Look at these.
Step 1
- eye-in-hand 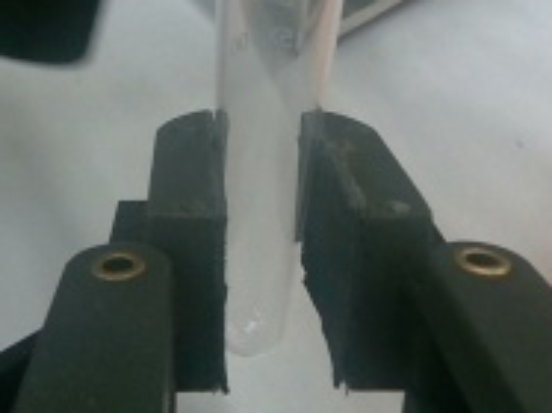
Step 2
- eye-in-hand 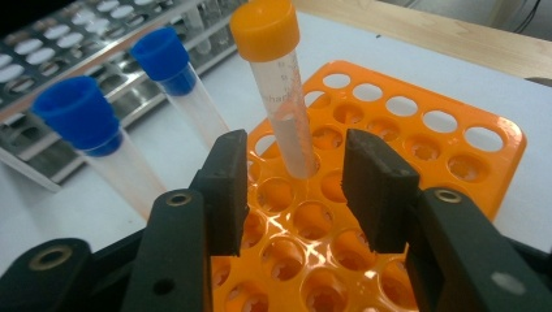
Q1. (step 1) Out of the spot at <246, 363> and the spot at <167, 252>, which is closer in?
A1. spot at <167, 252>

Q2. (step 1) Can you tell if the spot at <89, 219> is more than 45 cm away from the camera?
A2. no

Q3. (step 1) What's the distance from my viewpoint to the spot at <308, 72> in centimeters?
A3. 7.6

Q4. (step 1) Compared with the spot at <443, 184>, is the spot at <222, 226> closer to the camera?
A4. yes

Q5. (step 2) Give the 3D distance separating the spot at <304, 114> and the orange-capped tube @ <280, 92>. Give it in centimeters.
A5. 1.9

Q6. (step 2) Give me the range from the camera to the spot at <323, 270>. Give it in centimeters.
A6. 11.8

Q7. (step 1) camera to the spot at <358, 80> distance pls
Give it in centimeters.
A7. 23.9

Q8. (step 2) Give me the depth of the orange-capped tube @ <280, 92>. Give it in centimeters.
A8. 10.2

